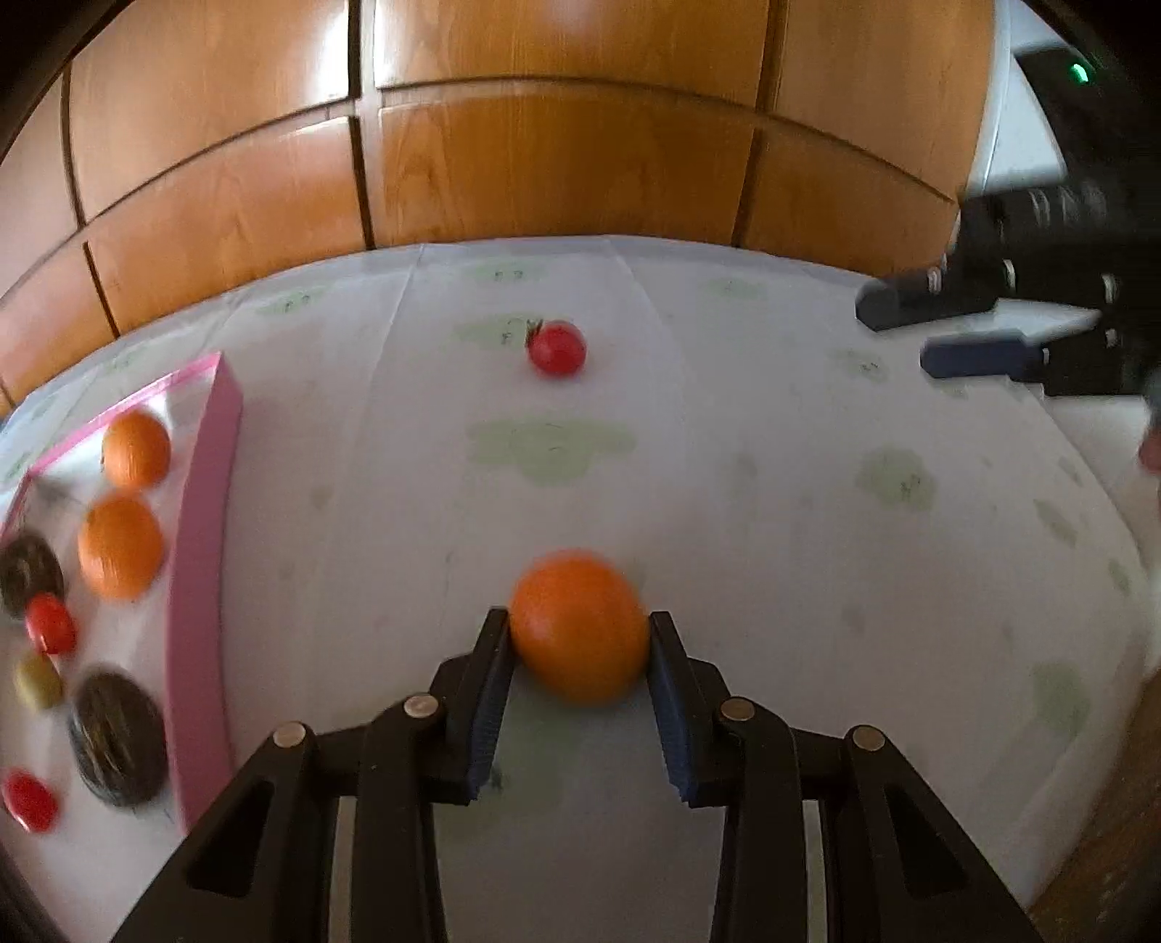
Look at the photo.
Compared to the orange at [579, 628], does the pink tray at [207, 552] lie to the left or the right in this wrist-camera image? left
is the orange at [579, 628] more than 0.09 m across no
